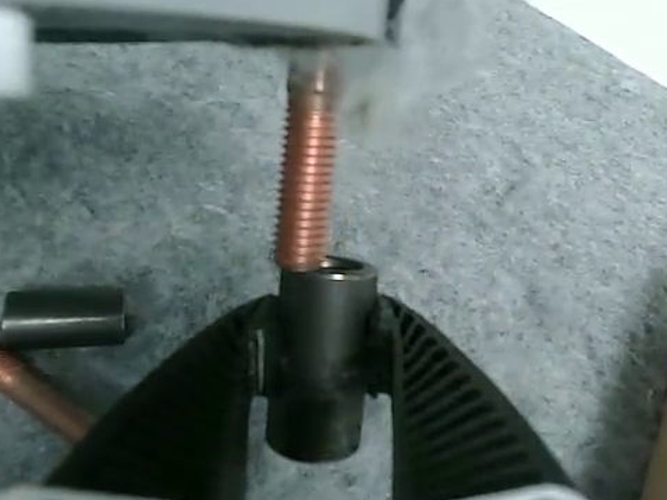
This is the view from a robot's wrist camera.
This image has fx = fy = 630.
the sleeve @ column 66, row 315 physical width ... 0.018 m
range the sleeve @ column 66, row 315 to the loose bolt @ column 11, row 375 ... 0.021 m
the loose bolt @ column 11, row 375 depth (from camera) ... 0.179 m
